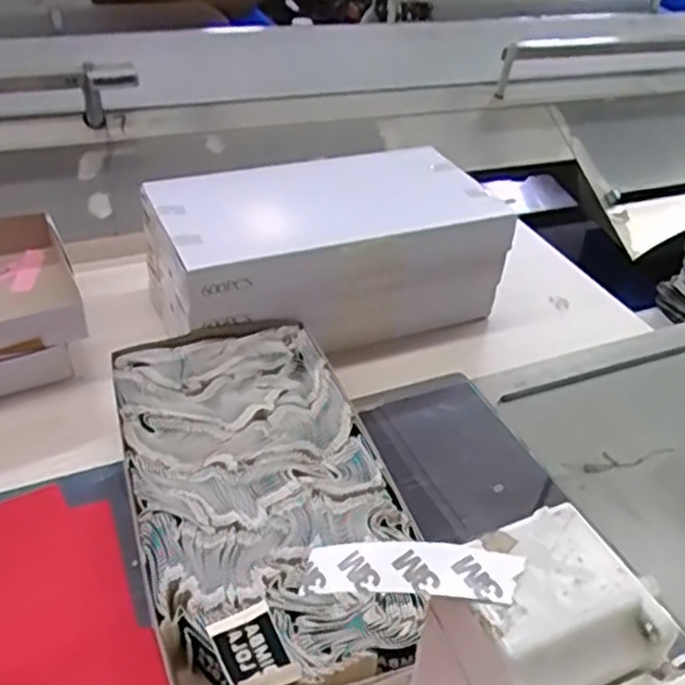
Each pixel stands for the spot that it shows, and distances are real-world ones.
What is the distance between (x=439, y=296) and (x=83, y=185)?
61.1 centimetres

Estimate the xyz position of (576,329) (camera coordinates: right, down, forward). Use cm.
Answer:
(24.2, -1.4, 75.4)

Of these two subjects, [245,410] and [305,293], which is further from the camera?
[305,293]

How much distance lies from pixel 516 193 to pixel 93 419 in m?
1.986

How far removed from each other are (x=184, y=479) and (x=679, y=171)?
1.292 m

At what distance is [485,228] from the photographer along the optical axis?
65.1cm

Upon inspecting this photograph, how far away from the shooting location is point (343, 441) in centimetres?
51.7

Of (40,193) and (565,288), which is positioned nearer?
(565,288)

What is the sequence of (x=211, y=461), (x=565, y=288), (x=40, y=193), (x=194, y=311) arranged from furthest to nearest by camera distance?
(x=40, y=193)
(x=565, y=288)
(x=194, y=311)
(x=211, y=461)

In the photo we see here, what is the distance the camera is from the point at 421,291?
67.1 centimetres

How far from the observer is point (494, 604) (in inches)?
7.20

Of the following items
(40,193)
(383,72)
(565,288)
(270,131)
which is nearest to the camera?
(565,288)

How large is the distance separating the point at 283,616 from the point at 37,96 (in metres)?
0.912

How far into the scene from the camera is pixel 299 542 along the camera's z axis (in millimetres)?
448

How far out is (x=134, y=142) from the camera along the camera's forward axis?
1108 mm

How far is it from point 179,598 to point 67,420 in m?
0.229

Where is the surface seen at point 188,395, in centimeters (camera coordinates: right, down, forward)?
(-11.5, 4.0, 54.4)

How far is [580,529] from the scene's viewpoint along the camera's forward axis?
0.665ft

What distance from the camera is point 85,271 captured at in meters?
0.755

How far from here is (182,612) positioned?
406mm

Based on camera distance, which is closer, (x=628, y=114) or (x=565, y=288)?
(x=565, y=288)

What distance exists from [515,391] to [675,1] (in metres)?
1.948

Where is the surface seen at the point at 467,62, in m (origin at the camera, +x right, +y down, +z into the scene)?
(0.306, -0.684, 1.782)
